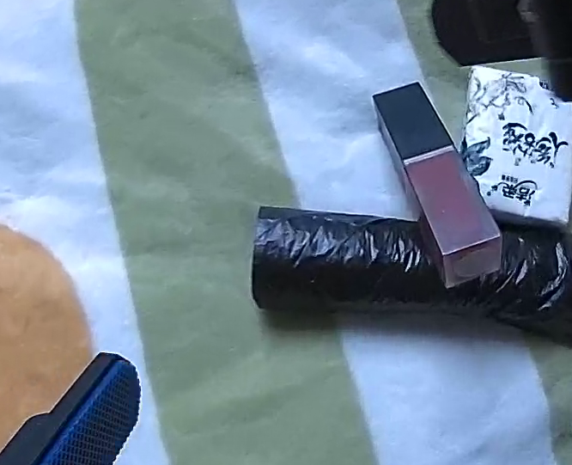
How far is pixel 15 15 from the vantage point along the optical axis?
8.45 inches

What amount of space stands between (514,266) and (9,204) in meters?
0.202

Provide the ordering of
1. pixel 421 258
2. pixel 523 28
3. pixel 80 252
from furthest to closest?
pixel 80 252 > pixel 421 258 > pixel 523 28

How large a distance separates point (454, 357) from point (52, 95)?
0.647ft

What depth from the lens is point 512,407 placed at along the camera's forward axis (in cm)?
18.2

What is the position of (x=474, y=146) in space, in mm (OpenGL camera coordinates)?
(71, 33, -189)

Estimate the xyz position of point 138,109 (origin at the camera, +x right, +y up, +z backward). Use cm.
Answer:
(-6.2, 5.0, -20.9)

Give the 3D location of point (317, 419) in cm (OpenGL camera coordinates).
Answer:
(1.0, -6.7, -18.2)

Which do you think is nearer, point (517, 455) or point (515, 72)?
point (517, 455)

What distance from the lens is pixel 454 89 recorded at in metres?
0.210

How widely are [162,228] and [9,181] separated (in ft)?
0.246

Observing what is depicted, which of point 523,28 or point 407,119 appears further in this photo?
point 407,119

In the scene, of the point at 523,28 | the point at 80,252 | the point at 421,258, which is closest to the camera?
the point at 523,28

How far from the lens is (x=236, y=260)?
7.74 inches

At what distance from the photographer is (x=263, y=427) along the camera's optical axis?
181 millimetres

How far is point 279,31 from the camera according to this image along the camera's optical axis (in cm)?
21.3

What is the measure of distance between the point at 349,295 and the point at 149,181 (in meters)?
0.090

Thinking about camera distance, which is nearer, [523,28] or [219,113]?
[523,28]

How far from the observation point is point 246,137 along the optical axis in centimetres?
20.7

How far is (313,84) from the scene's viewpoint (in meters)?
0.211

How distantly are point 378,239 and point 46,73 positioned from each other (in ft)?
0.525

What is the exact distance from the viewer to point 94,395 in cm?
9.5

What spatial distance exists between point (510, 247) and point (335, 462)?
10.1 cm
